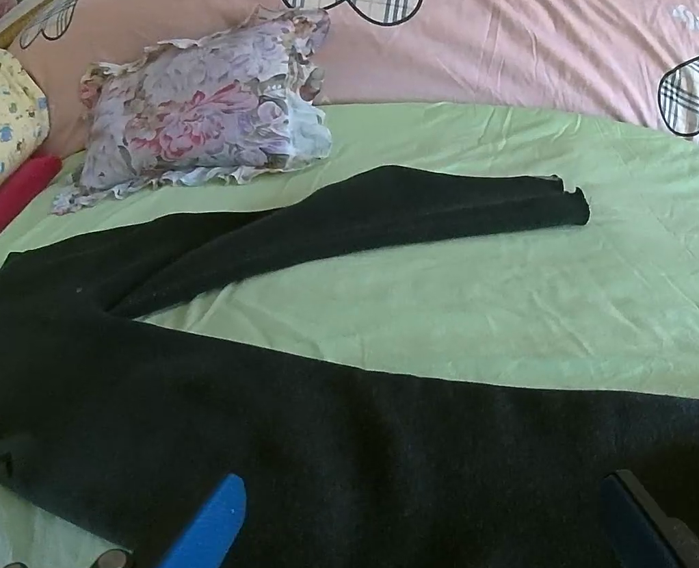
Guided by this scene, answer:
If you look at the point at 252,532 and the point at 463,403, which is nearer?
the point at 252,532

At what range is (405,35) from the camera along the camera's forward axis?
0.541 meters

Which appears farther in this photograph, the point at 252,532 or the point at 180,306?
the point at 180,306

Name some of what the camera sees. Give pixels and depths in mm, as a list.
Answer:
- pink quilt (494, 22): 518 mm
- floral pillow (206, 105): 518 mm

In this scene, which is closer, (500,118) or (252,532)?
(252,532)

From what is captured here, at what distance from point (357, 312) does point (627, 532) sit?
0.209m

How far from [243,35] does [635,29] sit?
1.959 ft

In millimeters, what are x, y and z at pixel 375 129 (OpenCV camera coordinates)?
(30, -213, 552)

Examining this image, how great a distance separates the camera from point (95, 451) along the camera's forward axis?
187 millimetres

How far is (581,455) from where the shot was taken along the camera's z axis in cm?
14.4

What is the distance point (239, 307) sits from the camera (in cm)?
29.7

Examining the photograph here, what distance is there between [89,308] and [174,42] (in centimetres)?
44.2

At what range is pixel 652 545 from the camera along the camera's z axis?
58mm

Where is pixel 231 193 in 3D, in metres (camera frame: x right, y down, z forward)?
(-0.144, -0.112, 0.490)

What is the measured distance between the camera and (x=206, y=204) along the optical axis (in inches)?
18.78

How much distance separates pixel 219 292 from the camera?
322 mm

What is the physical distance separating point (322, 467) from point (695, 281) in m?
0.317

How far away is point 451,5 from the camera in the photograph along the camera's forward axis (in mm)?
518
